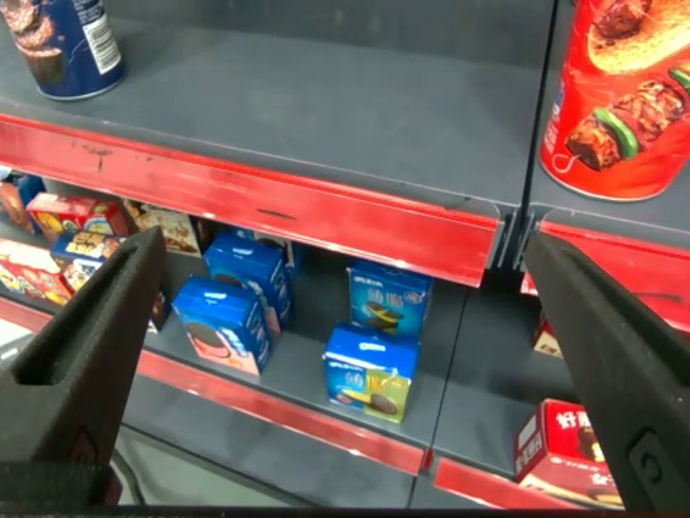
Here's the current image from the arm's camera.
Depth estimate for the surface at (581, 236), please.
[A] 46.1 centimetres [B] 23.9 centimetres
[B] 23.9 centimetres
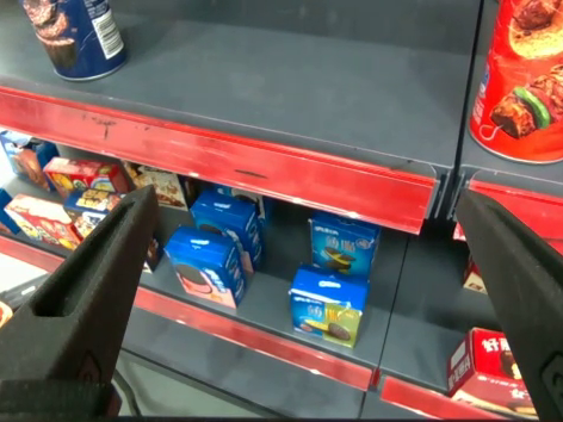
Depth estimate for the surface at (317, 304), please.
[A] 25.5 centimetres [B] 101.9 centimetres [C] 51.0 centimetres
[C] 51.0 centimetres
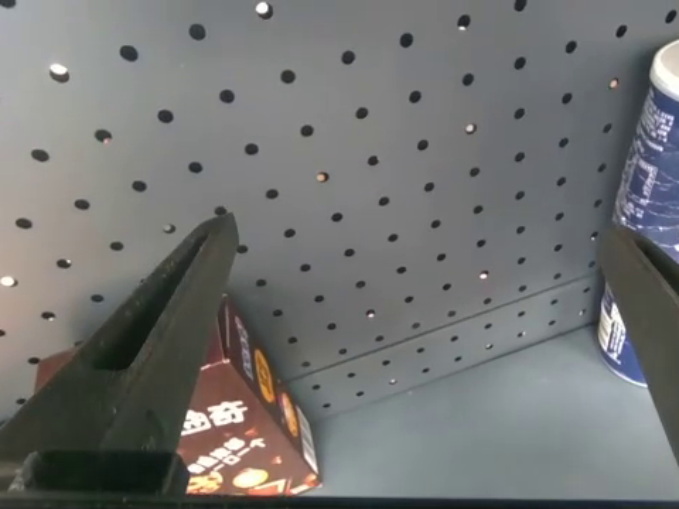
Depth estimate for the surface at (675, 402), please.
[A] 8.8 centimetres [B] 2.8 centimetres [C] 5.0 centimetres
[A] 8.8 centimetres
